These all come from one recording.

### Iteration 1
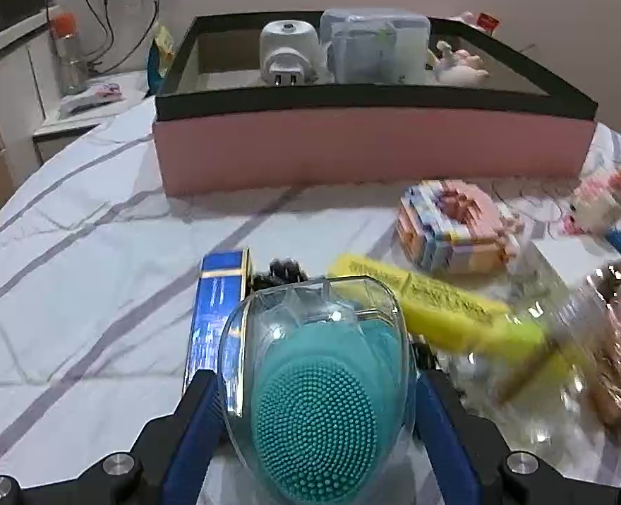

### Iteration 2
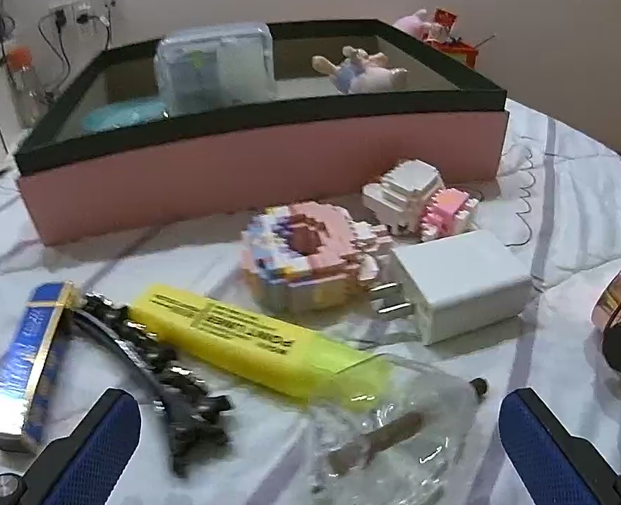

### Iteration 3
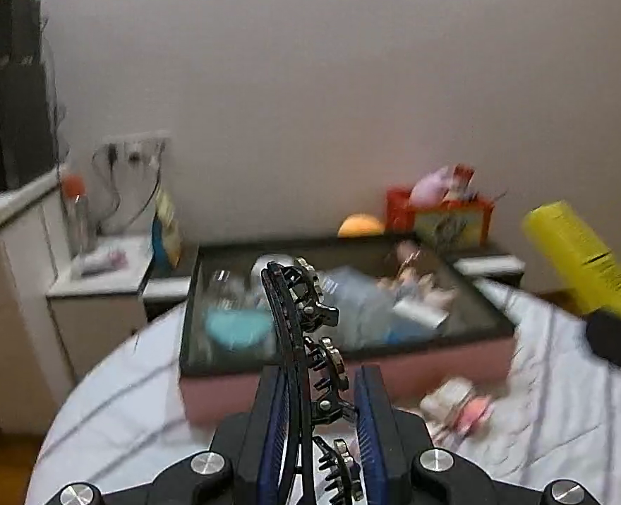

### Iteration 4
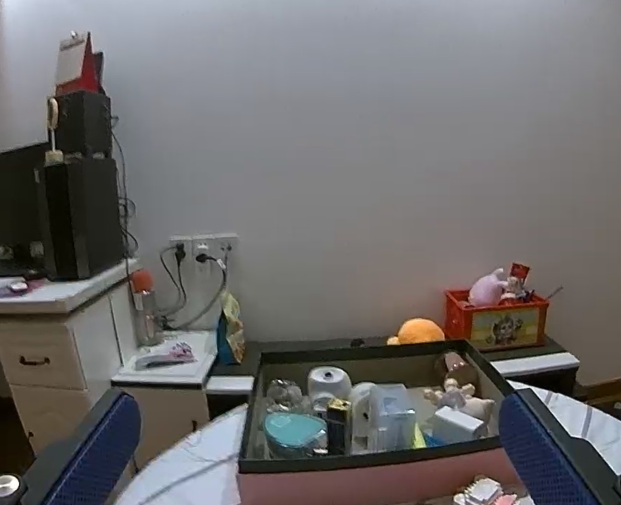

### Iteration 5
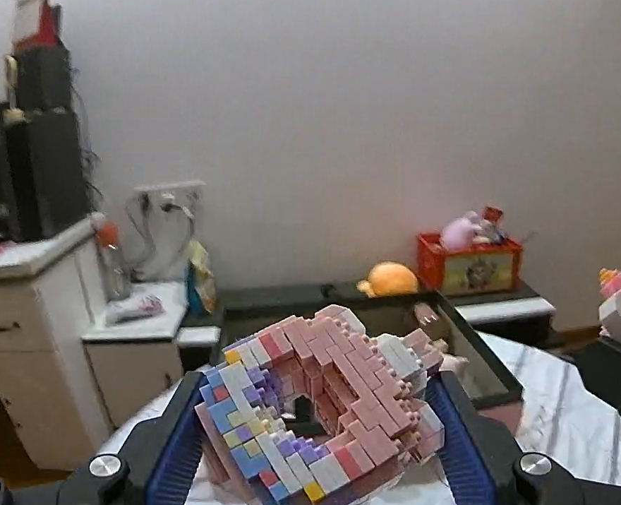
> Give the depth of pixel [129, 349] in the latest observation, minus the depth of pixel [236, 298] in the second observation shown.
986 mm
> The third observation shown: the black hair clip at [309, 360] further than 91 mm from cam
Yep
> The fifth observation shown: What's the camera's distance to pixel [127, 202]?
Approximately 1423 mm
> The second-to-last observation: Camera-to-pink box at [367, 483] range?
Approximately 326 mm
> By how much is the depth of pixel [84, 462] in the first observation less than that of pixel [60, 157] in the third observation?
1195 mm
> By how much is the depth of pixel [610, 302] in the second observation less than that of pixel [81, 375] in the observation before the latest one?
883 mm
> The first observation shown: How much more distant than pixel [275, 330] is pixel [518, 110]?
Approximately 107 mm
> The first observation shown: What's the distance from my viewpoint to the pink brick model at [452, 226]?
Approximately 184 mm
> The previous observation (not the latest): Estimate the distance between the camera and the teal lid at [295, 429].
Approximately 403 mm
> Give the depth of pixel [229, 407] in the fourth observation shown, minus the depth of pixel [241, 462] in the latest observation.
1128 mm
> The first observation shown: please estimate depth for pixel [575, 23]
Approximately 1266 mm
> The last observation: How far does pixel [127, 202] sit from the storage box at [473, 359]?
Approximately 1311 mm
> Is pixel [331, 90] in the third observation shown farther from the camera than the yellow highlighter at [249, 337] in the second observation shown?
Yep
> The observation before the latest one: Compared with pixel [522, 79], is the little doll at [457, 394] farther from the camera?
Nope
